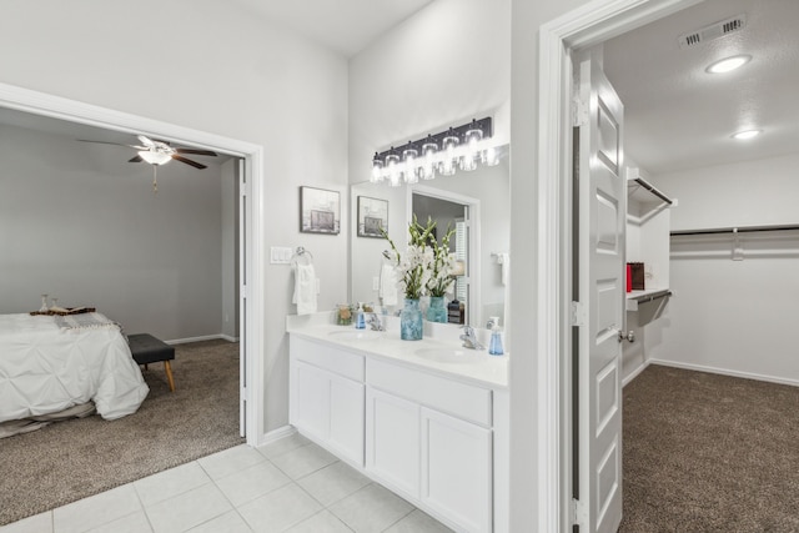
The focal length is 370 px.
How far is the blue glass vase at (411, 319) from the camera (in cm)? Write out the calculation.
Opposite edges: (411, 298), (411, 341)
Actual size ≈ 27.4 cm
Apparent size = 341 - 298 = 43 px
Distance = focal length × actual size / apparent size = 370 × 27.4 / 43 = 235.8 cm
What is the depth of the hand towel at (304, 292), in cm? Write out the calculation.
Opposite edges: (306, 264), (304, 315)
Actual size ≈ 38.5 cm
Apparent size = √((306 - 304)² + (315 - 264)²) = 51 px
Distance = focal length × actual size / apparent size = 370 × 38.5 / 51 = 279.3 cm
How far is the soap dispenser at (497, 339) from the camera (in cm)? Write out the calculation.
Opposite edges: (494, 326), (497, 355)
Actual size ≈ 16.1 cm
Apparent size = √((497 - 494)² + (355 - 326)²) = 29 px
Distance = focal length × actual size / apparent size = 370 × 16.1 / 29 = 205.4 cm
